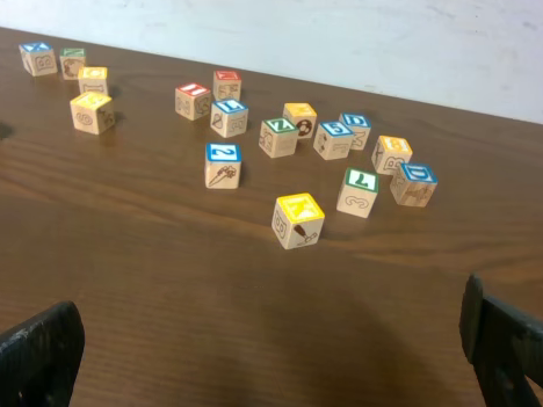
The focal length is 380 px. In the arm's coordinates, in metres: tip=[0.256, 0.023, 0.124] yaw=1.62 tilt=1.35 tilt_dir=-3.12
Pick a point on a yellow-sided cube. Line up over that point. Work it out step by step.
Yellow-sided cube: pixel (298, 217)
Spot straight below the gripper: below the picture
Error right in the picture ≈ 0.035 m
Error up in the picture ≈ 0.167 m
Picture right, in the arm's axes = (cos(yaw), sin(yaw)) = (cos(1.62), sin(1.62)) = (-0.049, 0.999)
Picture up, in the arm's axes = (-sin(yaw), cos(yaw)) = (-0.999, -0.049)
Move = error right × picture right + error up × picture up = 0.035 × (-0.049, 0.999) + 0.167 × (-0.999, -0.049) = (-0.169, 0.027) m
Target = tip + move = (0.256, 0.023) + (-0.169, 0.027) = (0.087, 0.050) m
Length of the move = √((-0.169)² + 0.027²) = 0.171 m
Lined up before the move (within 0.02 m)? 0.171 ≥ 0.02, so no
